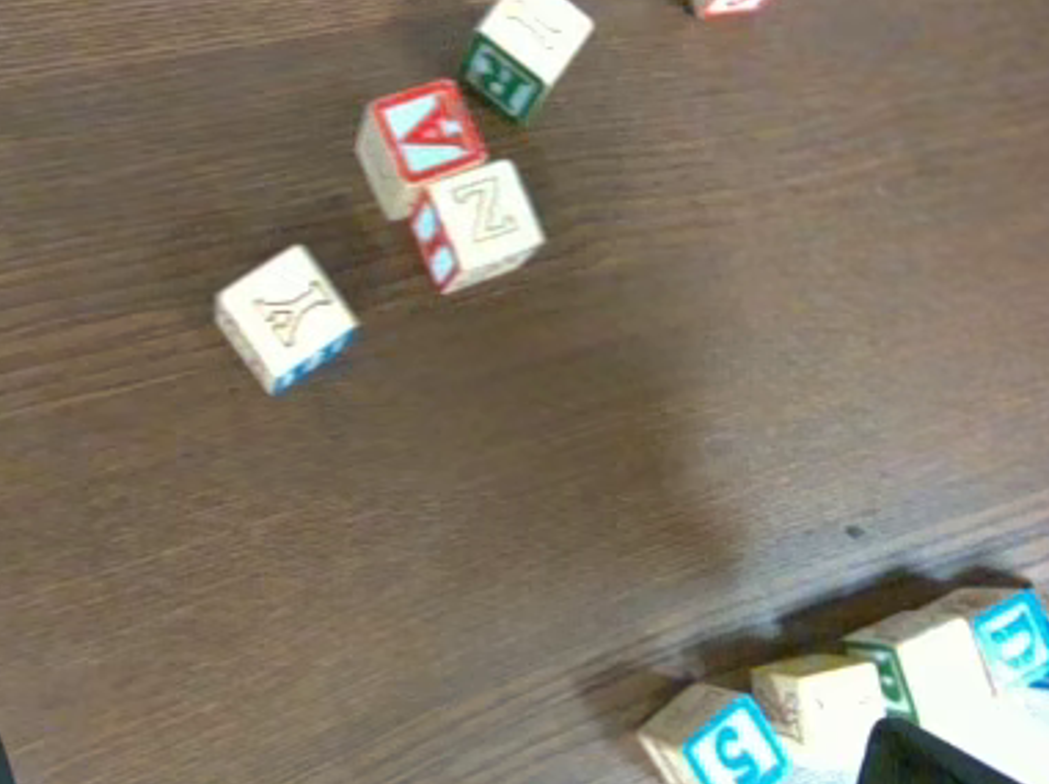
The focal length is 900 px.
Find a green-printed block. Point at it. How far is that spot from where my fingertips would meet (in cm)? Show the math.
Where the fingertips would meet: at (433, 774), depth ≈ 9.5 cm
Green-printed block: at (491, 72), depth ≈ 30.6 cm
Ahead = object depth - fingertip depth = 30.6 - 9.5 = 21.1 cm
Right of the fingertips ≈ 1.8 cm
Down from the fingertips ≈ -16.6 cm
Distance = √(ahead² + right² + down²) = √(21.1² + 1.8² + (-16.6)²) = 26.9 cm
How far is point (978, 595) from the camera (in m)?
0.327
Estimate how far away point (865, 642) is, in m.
0.318
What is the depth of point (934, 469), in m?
0.349
